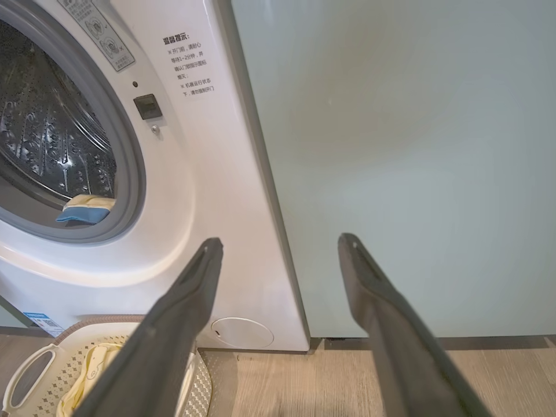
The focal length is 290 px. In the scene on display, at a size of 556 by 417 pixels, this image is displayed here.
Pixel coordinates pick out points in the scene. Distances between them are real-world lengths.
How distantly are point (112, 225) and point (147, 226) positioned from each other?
5.5 centimetres

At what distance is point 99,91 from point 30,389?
0.518 meters

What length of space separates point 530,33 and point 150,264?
1.639 ft

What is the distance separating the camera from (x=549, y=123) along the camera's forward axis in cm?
22.7

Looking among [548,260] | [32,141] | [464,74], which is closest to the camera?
[464,74]

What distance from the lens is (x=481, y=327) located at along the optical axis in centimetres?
41.0

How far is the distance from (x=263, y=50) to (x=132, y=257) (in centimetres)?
36.5

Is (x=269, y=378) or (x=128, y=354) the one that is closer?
(x=128, y=354)

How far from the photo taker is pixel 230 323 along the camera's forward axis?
1.595ft

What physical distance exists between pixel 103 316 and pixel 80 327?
0.049 m

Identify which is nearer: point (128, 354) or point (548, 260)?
point (128, 354)

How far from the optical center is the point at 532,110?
0.223m

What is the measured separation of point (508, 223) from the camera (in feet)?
0.963

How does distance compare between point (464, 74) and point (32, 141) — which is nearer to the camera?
point (464, 74)

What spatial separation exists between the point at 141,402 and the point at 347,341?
1.821 ft

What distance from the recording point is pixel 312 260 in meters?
0.363

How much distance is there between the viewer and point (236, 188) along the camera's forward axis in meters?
0.310

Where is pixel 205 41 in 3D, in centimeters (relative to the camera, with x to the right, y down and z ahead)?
(-5.7, -13.2, 22.4)

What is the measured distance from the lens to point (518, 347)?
0.477 m

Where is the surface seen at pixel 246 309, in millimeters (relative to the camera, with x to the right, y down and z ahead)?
(-50, 162, 455)

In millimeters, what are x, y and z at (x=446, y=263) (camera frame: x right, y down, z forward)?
(204, 67, 339)

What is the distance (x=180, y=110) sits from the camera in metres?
0.262

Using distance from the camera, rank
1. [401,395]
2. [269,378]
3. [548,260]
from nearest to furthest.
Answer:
1. [401,395]
2. [548,260]
3. [269,378]
